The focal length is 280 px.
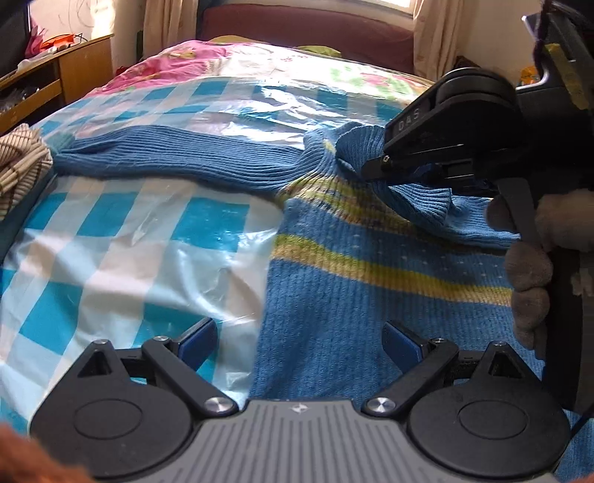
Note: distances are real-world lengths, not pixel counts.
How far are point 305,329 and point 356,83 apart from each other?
0.68 meters

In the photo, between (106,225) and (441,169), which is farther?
(106,225)

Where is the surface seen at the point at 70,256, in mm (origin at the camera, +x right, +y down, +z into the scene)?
(-196, -1, 177)

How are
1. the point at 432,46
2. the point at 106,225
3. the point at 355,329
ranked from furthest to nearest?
the point at 432,46
the point at 106,225
the point at 355,329

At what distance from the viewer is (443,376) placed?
0.250 feet

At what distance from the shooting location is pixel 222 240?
0.692ft

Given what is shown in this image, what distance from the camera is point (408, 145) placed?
0.12 meters

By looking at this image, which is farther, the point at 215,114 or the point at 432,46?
the point at 432,46

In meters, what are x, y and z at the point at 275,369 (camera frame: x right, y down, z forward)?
(-0.014, 0.065, 0.152)

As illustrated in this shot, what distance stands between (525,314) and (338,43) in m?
2.10

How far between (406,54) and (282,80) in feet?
5.71

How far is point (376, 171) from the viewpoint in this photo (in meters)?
0.17

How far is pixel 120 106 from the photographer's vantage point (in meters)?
0.38

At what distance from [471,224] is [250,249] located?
219mm

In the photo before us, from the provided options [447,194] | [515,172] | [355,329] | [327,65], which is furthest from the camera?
[327,65]

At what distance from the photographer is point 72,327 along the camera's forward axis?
0.467 ft

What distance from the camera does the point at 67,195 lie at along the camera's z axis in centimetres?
22.4

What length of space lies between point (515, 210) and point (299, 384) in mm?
151

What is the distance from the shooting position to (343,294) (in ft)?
0.63

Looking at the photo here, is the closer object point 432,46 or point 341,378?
point 341,378

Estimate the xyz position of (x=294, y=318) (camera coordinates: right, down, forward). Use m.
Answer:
(-0.003, 0.038, 0.172)

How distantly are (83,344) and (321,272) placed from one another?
0.18m

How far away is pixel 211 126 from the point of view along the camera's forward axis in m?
0.32
